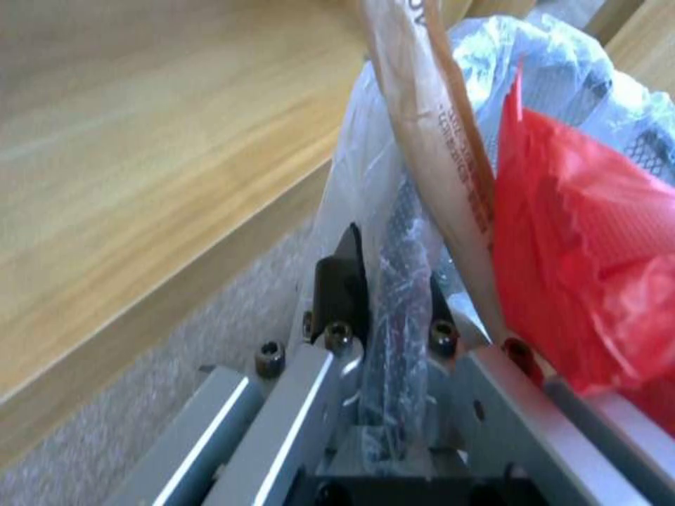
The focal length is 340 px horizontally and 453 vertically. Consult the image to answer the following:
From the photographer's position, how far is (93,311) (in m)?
0.222

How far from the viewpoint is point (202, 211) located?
0.901 ft

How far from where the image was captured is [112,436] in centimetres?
28.5

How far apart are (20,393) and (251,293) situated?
0.635 ft

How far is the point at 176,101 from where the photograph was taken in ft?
1.007

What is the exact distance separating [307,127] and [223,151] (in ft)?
0.298

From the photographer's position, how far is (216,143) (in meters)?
0.305

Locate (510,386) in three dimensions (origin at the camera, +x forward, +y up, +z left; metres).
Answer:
(0.077, -0.022, -0.039)

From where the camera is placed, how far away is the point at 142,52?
1.033 feet

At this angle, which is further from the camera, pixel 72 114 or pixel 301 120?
pixel 301 120

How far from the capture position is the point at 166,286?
256 mm

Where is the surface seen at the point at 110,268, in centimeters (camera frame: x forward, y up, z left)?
(23.4, -0.7, 15.6)

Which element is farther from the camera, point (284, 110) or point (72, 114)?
point (284, 110)

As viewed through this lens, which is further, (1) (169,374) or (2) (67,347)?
(1) (169,374)

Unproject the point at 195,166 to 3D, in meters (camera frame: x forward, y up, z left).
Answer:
(0.289, 0.057, 0.119)

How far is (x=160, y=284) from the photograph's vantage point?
0.813ft

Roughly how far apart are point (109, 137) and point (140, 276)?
0.098 m

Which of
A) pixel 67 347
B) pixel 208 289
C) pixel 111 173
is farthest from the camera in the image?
pixel 208 289

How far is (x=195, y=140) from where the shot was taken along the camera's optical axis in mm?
298

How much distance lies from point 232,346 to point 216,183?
127mm

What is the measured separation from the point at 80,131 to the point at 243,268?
164mm

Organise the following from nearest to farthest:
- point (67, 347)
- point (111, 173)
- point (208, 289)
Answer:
point (67, 347)
point (111, 173)
point (208, 289)

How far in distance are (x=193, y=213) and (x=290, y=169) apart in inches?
3.72
